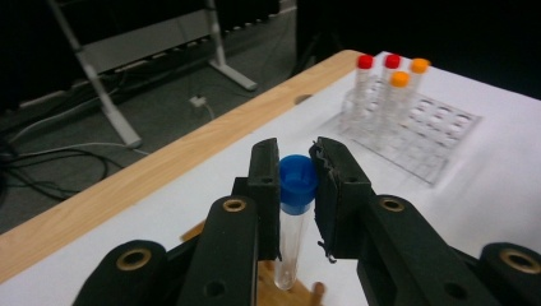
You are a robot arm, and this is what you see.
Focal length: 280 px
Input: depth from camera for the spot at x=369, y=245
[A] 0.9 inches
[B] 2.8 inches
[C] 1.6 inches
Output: [B] 2.8 inches
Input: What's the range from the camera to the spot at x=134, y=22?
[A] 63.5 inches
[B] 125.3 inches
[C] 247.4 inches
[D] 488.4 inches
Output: [A] 63.5 inches
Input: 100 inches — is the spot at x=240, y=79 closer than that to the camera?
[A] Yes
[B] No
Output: [A] Yes
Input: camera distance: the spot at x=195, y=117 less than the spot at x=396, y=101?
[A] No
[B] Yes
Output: [A] No
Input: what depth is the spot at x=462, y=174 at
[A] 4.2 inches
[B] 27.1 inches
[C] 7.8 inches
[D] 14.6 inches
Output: [D] 14.6 inches
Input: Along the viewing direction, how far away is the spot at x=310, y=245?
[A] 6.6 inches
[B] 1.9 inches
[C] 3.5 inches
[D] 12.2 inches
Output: [D] 12.2 inches
